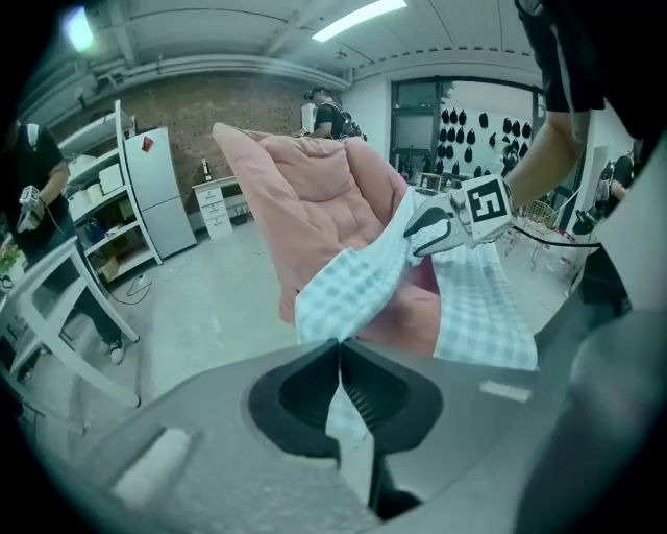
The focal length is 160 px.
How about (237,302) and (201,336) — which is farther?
(237,302)

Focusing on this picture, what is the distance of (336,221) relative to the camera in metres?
0.491

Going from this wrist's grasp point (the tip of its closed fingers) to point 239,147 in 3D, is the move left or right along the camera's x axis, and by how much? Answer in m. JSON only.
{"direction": "left", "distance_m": 0.189}

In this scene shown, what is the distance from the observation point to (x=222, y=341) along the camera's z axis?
2.297 ft

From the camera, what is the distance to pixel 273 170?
0.256 metres

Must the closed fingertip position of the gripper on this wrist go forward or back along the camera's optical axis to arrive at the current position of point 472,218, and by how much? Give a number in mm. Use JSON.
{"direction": "forward", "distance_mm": 78}

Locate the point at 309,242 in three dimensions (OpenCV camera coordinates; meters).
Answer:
(-0.037, -0.025, 0.209)

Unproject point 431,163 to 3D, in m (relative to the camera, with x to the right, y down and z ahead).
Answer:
(1.796, -1.858, 2.427)

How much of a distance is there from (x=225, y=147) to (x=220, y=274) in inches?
50.67

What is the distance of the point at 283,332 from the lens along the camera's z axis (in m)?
0.780

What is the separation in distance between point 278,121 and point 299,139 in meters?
2.867

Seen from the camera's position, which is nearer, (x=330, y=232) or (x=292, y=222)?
(x=292, y=222)

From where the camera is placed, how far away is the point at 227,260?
1.364 metres

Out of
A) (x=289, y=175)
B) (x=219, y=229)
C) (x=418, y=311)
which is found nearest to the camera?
(x=418, y=311)

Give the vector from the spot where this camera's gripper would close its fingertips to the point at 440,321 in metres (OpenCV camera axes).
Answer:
(0.105, 0.013, 0.039)

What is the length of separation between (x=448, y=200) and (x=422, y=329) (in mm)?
230

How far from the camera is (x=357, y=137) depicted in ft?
1.998

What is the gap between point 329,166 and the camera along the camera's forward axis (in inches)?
18.63

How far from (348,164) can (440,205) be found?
0.470m

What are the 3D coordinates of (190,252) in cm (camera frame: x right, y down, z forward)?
(-179.5, -10.3, 151.4)

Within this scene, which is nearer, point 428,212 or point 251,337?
point 428,212

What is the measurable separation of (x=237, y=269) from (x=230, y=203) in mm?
1551

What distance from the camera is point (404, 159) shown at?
9.059ft

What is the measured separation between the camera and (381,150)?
2.693 metres

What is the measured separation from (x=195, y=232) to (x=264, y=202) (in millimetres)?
2689

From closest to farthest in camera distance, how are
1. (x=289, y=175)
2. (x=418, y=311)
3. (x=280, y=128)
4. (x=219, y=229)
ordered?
1. (x=418, y=311)
2. (x=289, y=175)
3. (x=219, y=229)
4. (x=280, y=128)

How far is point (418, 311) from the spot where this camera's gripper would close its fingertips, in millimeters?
102
